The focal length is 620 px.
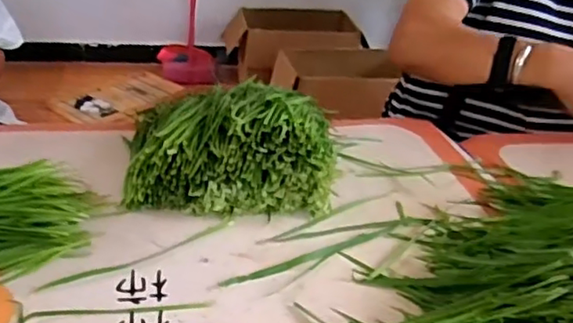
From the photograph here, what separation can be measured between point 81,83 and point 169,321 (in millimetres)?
2153

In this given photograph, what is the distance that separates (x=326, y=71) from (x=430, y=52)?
140.1 centimetres

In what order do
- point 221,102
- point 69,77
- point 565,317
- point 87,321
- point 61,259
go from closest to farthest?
point 565,317, point 87,321, point 61,259, point 221,102, point 69,77

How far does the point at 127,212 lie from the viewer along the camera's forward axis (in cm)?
67.1

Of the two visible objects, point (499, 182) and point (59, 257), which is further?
point (499, 182)

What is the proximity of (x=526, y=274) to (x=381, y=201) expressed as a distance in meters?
0.221

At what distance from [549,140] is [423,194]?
311 millimetres

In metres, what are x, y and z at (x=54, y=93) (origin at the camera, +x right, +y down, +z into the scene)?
(-0.895, -0.259, 2.341)

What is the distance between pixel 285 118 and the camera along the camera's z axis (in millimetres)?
673

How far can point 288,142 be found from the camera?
66.6 cm

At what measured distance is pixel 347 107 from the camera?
2139 mm

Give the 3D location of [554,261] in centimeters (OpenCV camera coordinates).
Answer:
(22.5, 8.5, 53.7)

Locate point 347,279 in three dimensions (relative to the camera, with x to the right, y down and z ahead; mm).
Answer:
(59, 116, 604)

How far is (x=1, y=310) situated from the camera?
518 mm

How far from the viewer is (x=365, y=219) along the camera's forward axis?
69.6cm

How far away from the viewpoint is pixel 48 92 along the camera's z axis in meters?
2.317

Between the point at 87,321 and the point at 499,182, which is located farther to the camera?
the point at 499,182

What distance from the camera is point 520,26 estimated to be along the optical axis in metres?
1.035

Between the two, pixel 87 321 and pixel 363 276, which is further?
pixel 363 276

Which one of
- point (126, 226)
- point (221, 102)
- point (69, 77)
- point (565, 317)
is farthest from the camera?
point (69, 77)

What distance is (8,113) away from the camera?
1.084 metres

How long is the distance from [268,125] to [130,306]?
240mm

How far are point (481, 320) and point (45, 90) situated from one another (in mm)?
2156
